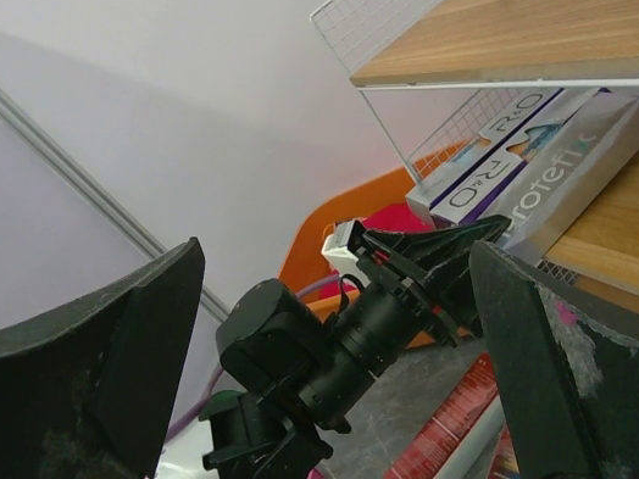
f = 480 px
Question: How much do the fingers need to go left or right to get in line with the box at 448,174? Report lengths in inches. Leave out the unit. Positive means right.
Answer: +4.3

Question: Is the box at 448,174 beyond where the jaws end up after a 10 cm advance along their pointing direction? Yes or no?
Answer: Yes.

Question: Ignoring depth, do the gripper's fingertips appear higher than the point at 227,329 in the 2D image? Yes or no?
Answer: Yes.

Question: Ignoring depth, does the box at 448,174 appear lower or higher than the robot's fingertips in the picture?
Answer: Higher.

